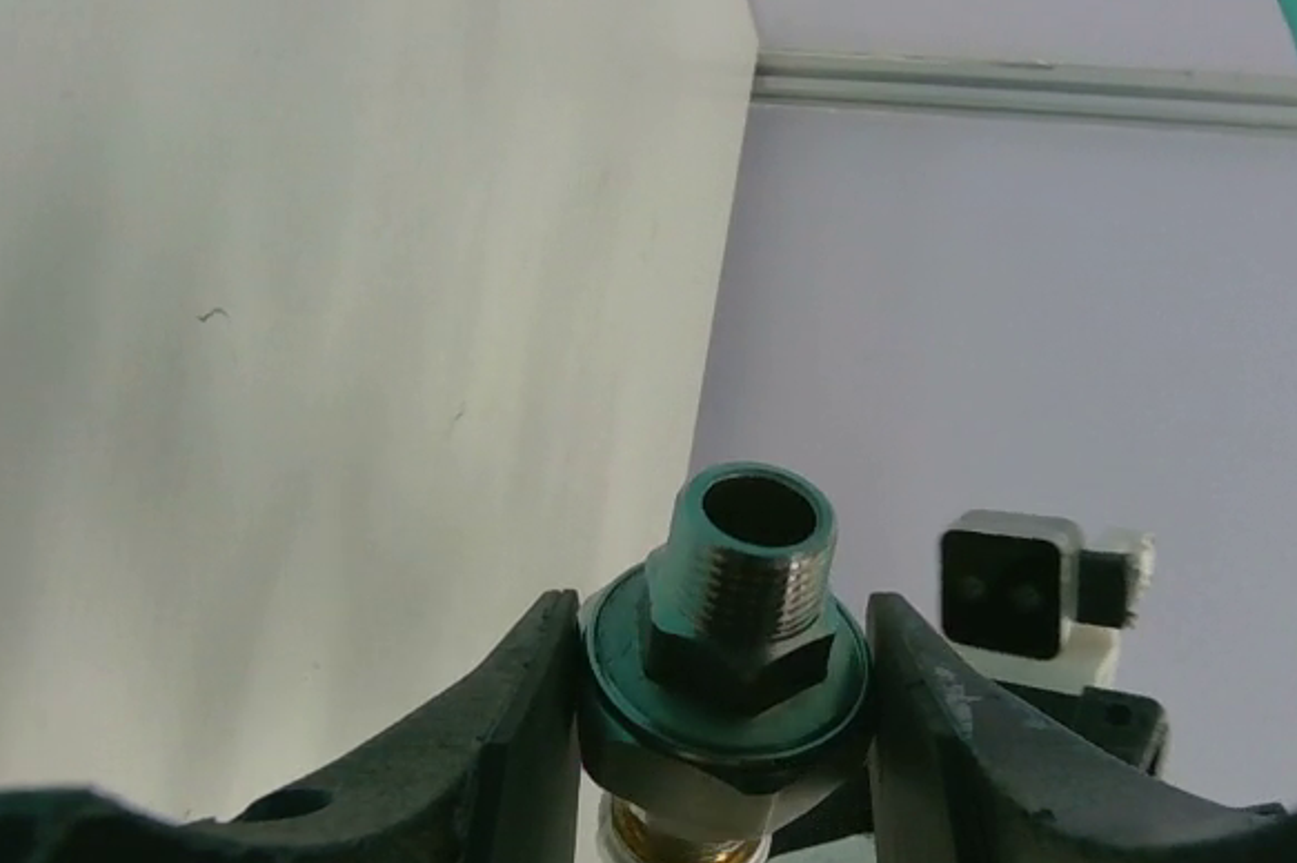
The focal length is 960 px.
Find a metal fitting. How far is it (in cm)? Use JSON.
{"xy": [726, 730], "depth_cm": 11.8}
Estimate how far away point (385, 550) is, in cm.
34.4
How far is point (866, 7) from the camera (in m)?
0.701
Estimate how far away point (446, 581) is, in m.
0.392
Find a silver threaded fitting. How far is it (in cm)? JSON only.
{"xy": [739, 563], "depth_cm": 11.0}
